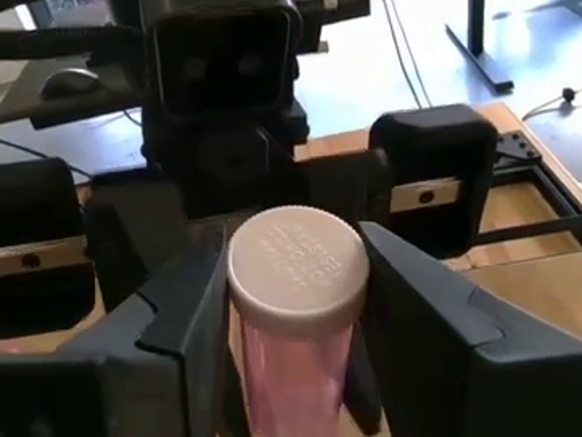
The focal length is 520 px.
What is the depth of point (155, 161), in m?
0.172
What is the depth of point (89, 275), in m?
0.180
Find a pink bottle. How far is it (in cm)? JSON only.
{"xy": [298, 259], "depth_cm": 9.4}
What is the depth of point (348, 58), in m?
2.826
